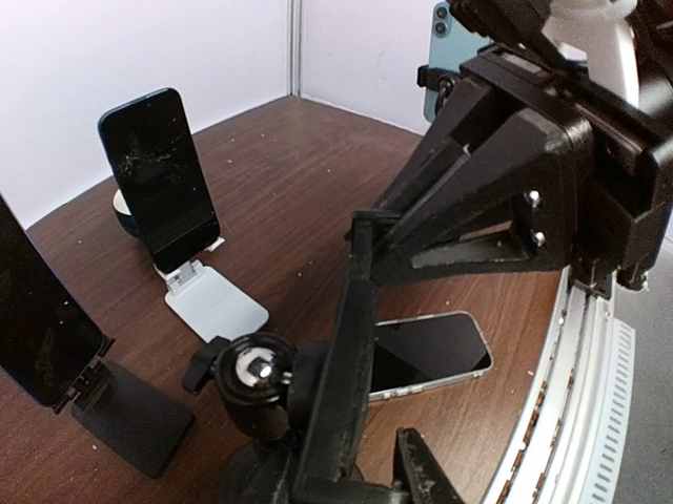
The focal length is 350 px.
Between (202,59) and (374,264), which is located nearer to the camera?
(374,264)

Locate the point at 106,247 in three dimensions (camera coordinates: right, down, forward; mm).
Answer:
(-323, -21, 405)

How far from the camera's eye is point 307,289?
0.381 meters

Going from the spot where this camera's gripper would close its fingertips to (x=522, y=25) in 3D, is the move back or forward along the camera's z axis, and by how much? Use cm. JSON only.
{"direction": "back", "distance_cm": 1.8}

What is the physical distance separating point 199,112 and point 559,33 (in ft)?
2.421

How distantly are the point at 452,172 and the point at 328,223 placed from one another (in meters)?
0.361

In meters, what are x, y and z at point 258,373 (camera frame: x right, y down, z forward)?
(-0.025, 0.031, 0.094)

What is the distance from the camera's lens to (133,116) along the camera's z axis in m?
0.210

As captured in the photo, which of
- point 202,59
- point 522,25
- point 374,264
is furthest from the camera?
point 202,59

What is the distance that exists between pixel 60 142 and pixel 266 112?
17.44 inches

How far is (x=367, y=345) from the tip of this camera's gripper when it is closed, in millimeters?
32

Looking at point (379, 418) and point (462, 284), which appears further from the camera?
point (462, 284)

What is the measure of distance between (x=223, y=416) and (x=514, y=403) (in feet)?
0.880

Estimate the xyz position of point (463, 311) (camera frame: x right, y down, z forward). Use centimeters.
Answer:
(12.9, 5.4, 37.3)

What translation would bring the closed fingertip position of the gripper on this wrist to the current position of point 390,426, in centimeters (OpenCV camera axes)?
(3.7, 8.7, 18.5)

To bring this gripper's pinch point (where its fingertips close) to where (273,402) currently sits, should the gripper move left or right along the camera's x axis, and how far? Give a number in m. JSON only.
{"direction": "left", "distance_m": 0.021}

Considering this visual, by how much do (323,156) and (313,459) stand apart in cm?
57.3

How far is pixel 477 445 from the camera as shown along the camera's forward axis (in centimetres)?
26.6

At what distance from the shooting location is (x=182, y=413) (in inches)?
10.35

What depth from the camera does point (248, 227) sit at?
44.8cm

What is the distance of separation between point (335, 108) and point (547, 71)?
73.5 cm

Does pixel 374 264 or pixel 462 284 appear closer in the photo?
pixel 374 264

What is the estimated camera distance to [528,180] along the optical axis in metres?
0.091

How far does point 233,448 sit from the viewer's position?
0.253m

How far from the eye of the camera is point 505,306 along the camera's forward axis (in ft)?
1.250

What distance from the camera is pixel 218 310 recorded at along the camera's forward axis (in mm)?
343

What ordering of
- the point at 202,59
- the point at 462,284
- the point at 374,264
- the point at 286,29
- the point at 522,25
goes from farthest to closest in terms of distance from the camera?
the point at 286,29, the point at 202,59, the point at 462,284, the point at 374,264, the point at 522,25
